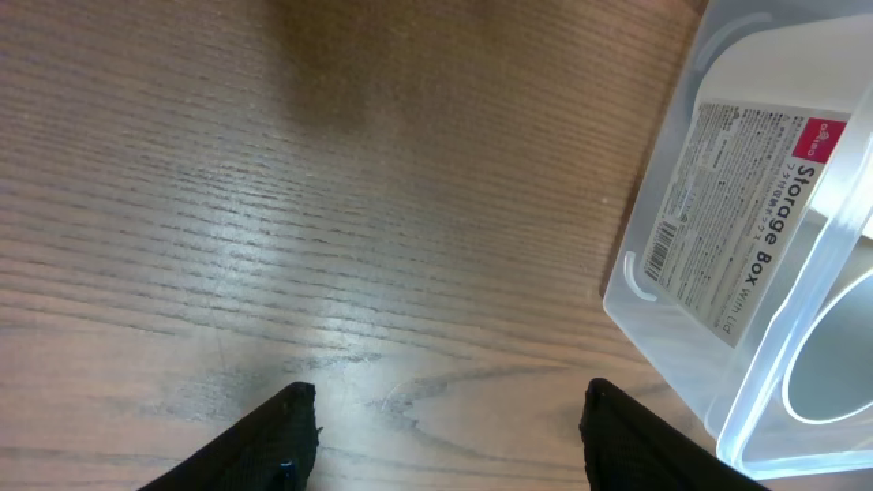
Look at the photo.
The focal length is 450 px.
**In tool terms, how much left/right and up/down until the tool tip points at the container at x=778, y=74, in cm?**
right by 11.0, then up by 6.0

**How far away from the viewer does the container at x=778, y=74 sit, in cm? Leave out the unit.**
14.5

